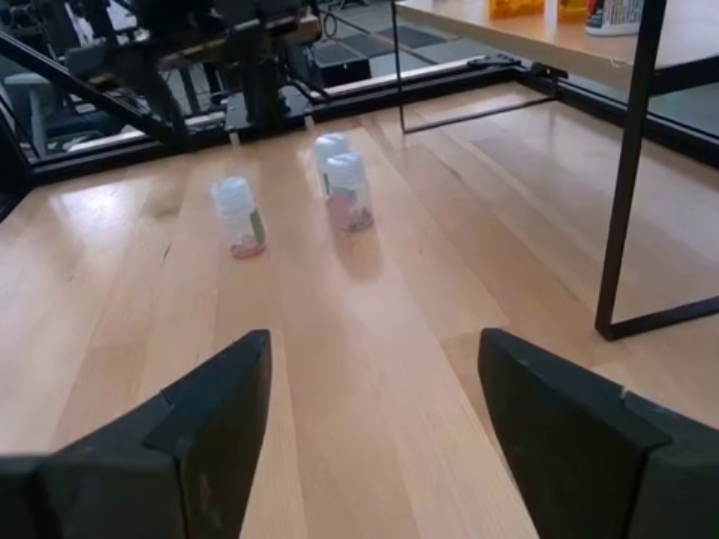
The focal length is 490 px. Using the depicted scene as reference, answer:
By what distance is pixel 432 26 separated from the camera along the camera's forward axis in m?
0.431

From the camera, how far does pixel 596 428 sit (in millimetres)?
69

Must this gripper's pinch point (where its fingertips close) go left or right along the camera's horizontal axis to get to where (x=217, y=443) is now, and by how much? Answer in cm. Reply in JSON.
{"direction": "left", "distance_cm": 2.6}

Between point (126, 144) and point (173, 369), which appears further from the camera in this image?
point (126, 144)

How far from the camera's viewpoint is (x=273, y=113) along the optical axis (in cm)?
67.9

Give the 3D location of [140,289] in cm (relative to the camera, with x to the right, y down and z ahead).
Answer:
(-18.4, 1.7, 39.6)

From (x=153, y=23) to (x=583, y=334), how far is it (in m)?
0.388

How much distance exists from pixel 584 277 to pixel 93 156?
0.656m

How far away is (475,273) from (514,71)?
50.4 centimetres

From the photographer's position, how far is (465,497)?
213 mm

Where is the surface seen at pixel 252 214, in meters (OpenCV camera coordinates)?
(-0.090, -0.046, 0.403)

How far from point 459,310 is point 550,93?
1.540 feet

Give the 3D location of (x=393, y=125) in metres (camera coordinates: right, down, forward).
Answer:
(0.044, -0.194, 0.653)

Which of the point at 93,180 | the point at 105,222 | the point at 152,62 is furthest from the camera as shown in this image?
the point at 93,180

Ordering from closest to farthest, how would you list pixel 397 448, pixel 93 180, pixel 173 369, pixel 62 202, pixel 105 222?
pixel 397 448 < pixel 173 369 < pixel 105 222 < pixel 62 202 < pixel 93 180

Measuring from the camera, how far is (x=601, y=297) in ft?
0.897

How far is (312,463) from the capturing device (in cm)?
23.7

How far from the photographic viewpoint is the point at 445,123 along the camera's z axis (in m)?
0.623

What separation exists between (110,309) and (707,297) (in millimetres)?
418

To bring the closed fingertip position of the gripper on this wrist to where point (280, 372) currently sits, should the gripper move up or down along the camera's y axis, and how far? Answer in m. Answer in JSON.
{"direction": "down", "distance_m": 0.044}

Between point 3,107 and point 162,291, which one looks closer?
point 162,291

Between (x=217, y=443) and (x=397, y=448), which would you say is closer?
(x=217, y=443)

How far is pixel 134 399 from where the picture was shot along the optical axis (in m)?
0.290

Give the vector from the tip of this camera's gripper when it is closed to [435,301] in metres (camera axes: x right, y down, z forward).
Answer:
(0.045, 0.004, 0.221)

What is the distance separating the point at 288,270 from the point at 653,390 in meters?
0.256

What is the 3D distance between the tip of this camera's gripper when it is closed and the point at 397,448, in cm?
14.8

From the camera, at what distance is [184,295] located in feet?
1.247
